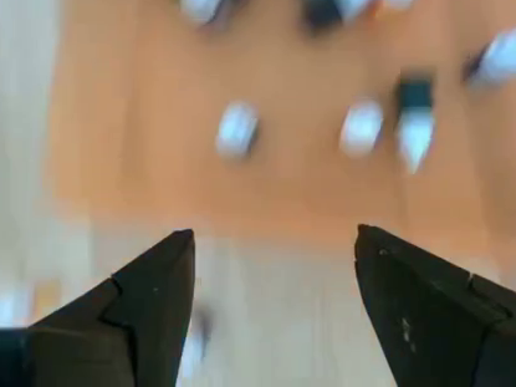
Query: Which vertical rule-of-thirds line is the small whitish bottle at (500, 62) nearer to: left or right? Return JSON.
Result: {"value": "right"}
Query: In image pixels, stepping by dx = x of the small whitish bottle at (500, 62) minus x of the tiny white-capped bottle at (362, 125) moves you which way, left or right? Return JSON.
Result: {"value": "right"}
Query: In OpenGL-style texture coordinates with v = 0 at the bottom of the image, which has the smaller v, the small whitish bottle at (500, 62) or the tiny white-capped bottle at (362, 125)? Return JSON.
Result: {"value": "the tiny white-capped bottle"}
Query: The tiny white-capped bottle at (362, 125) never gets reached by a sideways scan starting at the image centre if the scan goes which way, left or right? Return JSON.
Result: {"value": "left"}
